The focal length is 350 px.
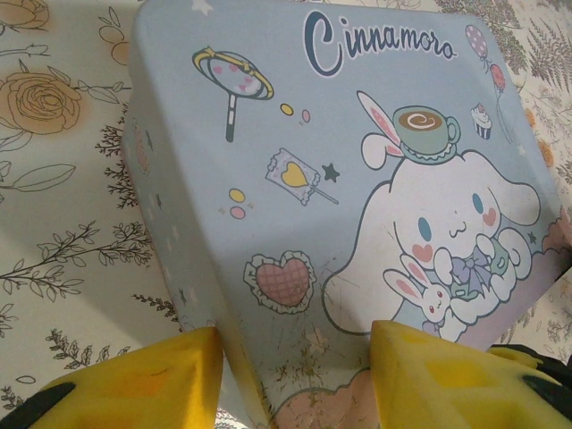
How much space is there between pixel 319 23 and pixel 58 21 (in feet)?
0.37

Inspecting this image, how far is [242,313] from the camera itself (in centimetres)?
8.1

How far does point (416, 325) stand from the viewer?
0.11 meters

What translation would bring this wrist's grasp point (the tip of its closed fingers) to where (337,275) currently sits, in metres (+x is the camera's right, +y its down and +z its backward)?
(0.011, -0.018, -0.001)

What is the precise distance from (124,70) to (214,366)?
5.31 inches

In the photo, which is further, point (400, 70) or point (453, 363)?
point (400, 70)

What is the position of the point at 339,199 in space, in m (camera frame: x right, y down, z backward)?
(0.014, -0.004, -0.101)

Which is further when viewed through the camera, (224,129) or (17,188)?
(17,188)

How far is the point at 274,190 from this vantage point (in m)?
0.09

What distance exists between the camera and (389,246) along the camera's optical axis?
10.7 cm

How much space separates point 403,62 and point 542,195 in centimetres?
9.0

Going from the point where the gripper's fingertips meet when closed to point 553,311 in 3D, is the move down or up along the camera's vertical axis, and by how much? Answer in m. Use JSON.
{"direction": "down", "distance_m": 0.044}

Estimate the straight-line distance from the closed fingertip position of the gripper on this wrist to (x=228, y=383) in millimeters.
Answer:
27

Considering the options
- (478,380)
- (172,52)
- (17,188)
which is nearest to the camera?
(478,380)

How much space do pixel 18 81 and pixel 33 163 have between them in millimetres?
33

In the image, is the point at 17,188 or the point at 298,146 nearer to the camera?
the point at 298,146

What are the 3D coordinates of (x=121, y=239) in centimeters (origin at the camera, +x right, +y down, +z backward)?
(-6.6, 1.0, -13.8)

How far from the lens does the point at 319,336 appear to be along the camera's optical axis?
0.290ft

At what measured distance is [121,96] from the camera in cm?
15.1

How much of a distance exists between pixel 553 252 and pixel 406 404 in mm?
129

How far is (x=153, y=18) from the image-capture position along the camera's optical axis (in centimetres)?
8.6

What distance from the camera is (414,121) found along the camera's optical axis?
124mm

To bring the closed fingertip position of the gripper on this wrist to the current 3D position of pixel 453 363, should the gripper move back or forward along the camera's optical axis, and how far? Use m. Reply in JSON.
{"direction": "back", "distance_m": 0.023}

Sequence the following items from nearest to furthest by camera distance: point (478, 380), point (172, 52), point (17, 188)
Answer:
1. point (478, 380)
2. point (172, 52)
3. point (17, 188)

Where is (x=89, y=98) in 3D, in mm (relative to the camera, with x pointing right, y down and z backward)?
(-83, -49, -144)

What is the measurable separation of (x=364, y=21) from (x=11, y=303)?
15.5 cm

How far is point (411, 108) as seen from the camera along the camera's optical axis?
125 millimetres
